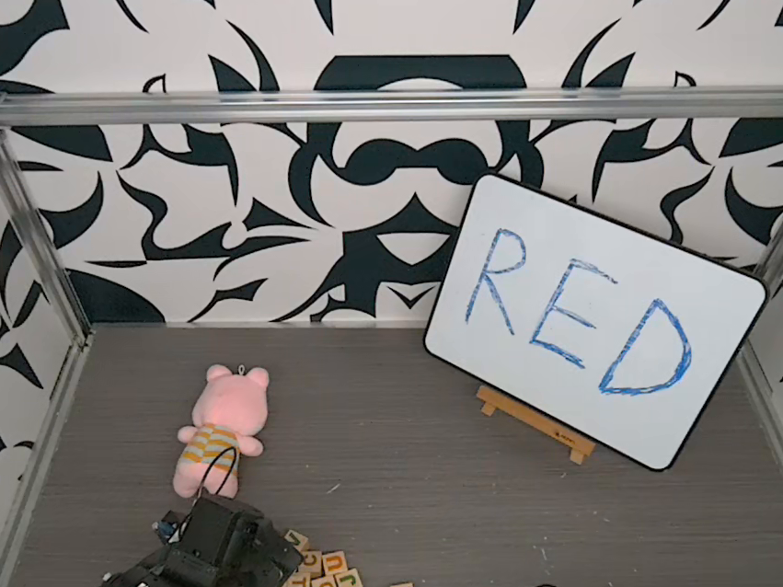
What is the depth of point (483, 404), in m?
1.099
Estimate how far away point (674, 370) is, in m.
0.930
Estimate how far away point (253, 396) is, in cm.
105.0
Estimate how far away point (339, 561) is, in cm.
92.2
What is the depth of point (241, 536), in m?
0.640
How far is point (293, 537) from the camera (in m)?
0.944
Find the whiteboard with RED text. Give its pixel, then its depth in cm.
(625, 337), 95.1 cm
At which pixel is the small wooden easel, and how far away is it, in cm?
(581, 445), 101.9 cm
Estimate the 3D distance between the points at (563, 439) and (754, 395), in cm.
41.0
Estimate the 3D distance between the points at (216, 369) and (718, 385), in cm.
71.2
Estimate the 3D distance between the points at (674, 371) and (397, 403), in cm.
40.6
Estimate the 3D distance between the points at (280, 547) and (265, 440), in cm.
32.7
